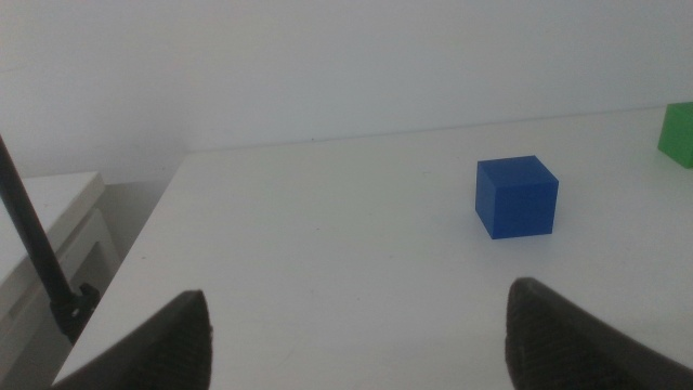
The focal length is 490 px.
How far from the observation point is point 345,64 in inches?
22.91

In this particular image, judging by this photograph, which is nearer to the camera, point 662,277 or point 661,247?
point 662,277

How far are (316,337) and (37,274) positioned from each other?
0.992ft

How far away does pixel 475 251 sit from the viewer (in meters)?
0.393

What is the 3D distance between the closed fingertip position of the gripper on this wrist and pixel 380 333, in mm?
217

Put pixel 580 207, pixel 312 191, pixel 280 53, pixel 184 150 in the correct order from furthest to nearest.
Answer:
pixel 184 150 → pixel 280 53 → pixel 312 191 → pixel 580 207

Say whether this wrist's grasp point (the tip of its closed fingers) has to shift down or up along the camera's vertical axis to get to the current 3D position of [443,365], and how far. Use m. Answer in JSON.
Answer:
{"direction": "down", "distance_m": 0.073}

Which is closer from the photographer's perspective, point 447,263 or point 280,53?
point 447,263

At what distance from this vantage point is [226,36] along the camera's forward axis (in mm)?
566

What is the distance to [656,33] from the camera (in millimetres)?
567

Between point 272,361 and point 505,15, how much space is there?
454 millimetres

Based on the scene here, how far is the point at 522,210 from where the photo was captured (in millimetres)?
389

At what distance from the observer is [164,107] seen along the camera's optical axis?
0.607 meters

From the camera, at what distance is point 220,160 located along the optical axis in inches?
23.90

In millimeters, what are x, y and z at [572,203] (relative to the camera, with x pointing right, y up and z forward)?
(198, -5, 442)

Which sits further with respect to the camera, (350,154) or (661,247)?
(350,154)

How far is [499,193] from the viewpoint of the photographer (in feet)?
1.243

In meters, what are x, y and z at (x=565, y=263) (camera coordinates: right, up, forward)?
(0.161, -0.050, 0.370)

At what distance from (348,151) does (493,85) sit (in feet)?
0.634

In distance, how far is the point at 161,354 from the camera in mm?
91

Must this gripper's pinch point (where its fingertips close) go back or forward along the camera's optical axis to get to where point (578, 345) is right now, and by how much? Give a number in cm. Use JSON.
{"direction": "back", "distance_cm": 3.2}

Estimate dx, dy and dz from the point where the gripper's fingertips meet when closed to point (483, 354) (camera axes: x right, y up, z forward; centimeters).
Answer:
(7.7, -6.8, 18.4)

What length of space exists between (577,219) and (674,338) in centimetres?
13.9

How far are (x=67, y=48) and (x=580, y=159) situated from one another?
0.588 m

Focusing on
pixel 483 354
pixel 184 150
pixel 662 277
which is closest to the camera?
pixel 483 354

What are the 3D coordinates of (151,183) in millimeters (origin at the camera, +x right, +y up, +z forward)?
(-268, 19, 657)

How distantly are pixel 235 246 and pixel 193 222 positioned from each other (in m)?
0.071
